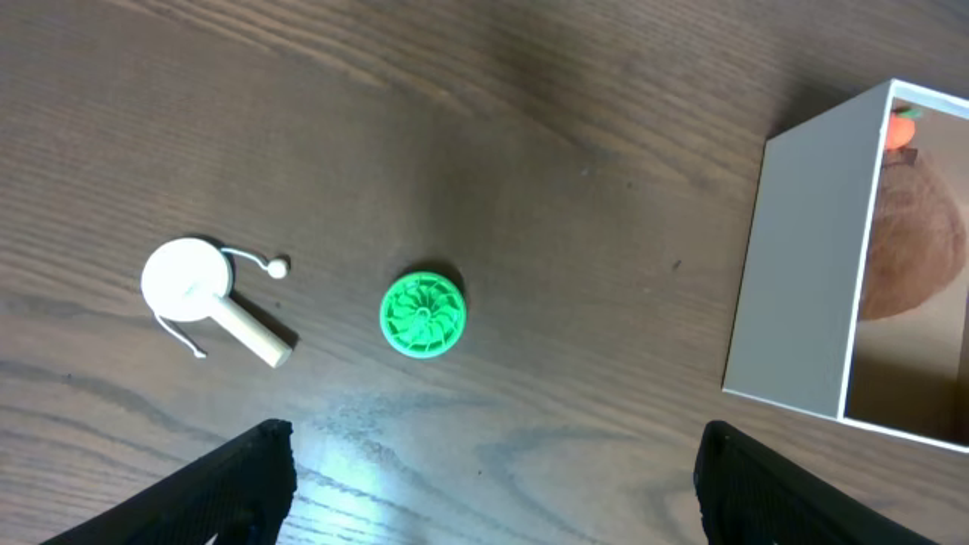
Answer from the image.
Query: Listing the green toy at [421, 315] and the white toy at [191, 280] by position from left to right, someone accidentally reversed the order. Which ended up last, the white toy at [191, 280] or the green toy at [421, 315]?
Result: the white toy
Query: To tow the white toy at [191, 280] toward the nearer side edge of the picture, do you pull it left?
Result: yes
